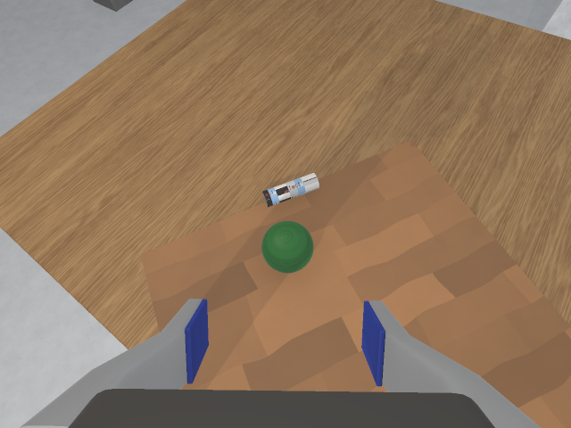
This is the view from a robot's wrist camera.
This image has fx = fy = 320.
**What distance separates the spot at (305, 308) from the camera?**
Estimated at 346 mm.

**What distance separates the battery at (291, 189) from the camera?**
Estimated at 393 mm.

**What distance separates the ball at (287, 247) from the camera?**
Estimated at 321 mm.

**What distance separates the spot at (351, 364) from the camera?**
Estimated at 317 mm.

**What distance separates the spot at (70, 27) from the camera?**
Estimated at 1728 mm.

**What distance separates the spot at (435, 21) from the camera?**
Estimated at 560 mm.

